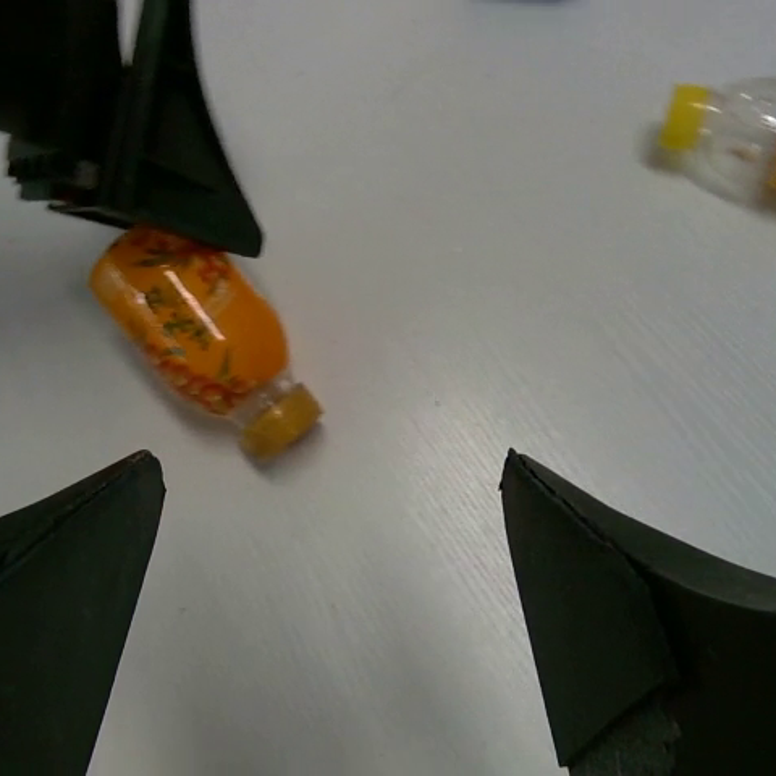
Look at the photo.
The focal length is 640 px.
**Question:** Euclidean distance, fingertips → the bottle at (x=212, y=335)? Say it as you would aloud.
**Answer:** six inches

